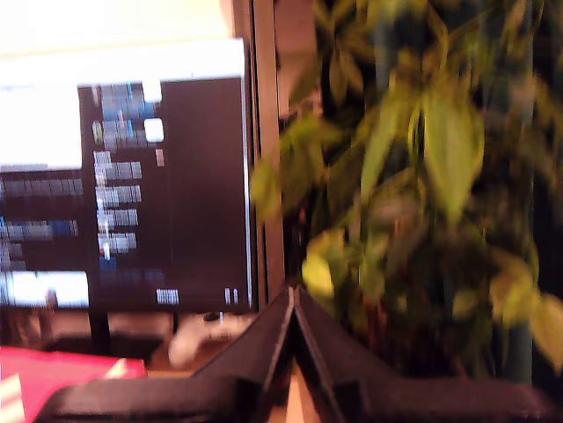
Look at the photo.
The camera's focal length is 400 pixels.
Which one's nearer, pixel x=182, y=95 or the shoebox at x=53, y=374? the shoebox at x=53, y=374
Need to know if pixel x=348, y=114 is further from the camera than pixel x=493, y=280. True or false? true
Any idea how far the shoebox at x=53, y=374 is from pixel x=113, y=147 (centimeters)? 25.6cm
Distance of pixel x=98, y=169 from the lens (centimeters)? 49.1cm
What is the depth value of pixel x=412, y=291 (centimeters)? 46.0cm
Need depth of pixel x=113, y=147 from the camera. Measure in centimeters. 48.6cm
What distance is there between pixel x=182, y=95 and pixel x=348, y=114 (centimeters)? 23.6cm
